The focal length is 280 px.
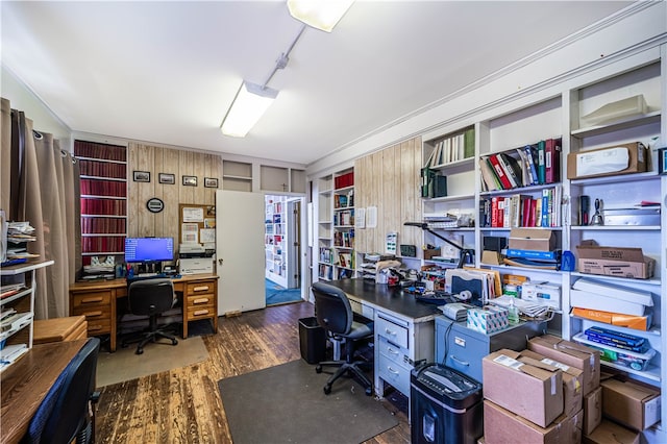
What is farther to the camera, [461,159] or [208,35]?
[461,159]

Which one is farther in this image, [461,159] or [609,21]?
[461,159]

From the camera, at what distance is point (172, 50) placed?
196cm

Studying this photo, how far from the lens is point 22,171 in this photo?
2055 millimetres

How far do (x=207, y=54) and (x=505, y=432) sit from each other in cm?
299

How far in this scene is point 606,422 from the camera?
1.65 m

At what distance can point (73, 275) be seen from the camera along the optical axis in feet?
10.6

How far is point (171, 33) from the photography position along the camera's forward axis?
1.79 metres

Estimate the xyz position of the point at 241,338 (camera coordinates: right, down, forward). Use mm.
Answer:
(-1188, 1497, 3566)

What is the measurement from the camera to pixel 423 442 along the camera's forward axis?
1680 millimetres

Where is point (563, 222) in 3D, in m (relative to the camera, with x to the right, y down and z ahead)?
(1.63, 0.00, 1.96)

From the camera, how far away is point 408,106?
292 centimetres

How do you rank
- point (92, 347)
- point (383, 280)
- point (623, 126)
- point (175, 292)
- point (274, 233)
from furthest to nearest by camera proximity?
point (274, 233) → point (175, 292) → point (383, 280) → point (623, 126) → point (92, 347)

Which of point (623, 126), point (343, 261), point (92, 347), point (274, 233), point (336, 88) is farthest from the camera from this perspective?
point (274, 233)

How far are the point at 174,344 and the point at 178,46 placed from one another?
316 centimetres

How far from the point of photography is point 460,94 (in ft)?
8.52

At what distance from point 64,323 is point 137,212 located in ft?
7.15

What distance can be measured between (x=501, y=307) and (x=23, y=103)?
4.30m

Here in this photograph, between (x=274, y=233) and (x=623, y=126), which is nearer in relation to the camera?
(x=623, y=126)

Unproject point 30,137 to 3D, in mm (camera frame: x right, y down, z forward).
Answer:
(-2273, -638, 2078)

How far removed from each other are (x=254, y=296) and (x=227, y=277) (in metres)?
0.57

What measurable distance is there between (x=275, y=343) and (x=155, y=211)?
261cm

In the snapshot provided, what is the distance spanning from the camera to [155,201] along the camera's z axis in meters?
4.08
